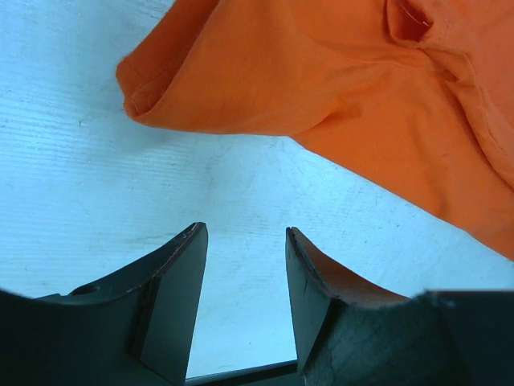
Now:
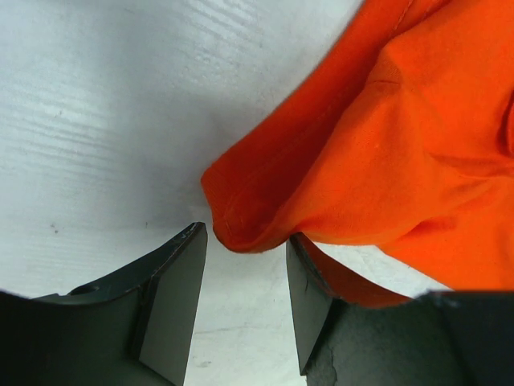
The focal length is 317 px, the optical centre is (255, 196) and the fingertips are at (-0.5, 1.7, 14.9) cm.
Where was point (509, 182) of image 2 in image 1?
[401, 68]
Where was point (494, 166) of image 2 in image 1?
[382, 52]
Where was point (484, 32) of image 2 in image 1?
out of view
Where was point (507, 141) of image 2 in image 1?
[389, 29]
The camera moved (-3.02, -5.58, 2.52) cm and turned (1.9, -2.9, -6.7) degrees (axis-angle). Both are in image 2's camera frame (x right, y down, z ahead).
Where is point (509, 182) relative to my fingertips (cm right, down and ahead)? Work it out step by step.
In image 1: (401, 68)
Lens distortion: small
With the camera's turn undone = (401, 68) rotated by (-1.9, 2.9, 6.7) degrees = (433, 96)
Disparity in y = 96 - 182 = -86 px
Pixels from centre = 96 - 196 = -100 px
Depth = (focal length * move down - pixels from centre * move ahead) / disparity = (317 * (-5.58) - (-100) * 2.52) / (-86) = (-1768.86 - (-252)) / (-86) = -1516.86 / (-86) = 17.6 cm
Right of the camera ~ 14.3 cm
Down from the camera ~ -0.8 cm
From the fingertips = (right, down, depth) - fingertips = (14.3, -0.8, 17.6) - (-0.5, 1.7, 14.9) = (14.8, -2.5, 2.7) cm
If I closed now, would that point be between the fingertips? no
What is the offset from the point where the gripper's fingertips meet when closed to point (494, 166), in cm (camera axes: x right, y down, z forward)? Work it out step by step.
In image 1: (382, 52)
Lens distortion: small
With the camera's turn undone = (382, 52) rotated by (-1.9, 2.9, 6.7) degrees = (415, 78)
Disparity in y = 78 - 166 = -88 px
Pixels from centre = 78 - 196 = -118 px
Depth = (focal length * move down - pixels from centre * move ahead) / disparity = (317 * (-5.58) - (-118) * 2.52) / (-88) = (-1768.86 - (-297.36)) / (-88) = -1471.5 / (-88) = 16.7 cm
Right of the camera ~ 12.8 cm
Down from the camera ~ -1.6 cm
From the fingertips = (right, down, depth) - fingertips = (12.8, -1.6, 16.7) - (-0.5, 1.7, 14.9) = (13.3, -3.3, 1.8) cm
If I closed now, would that point be between the fingertips? no
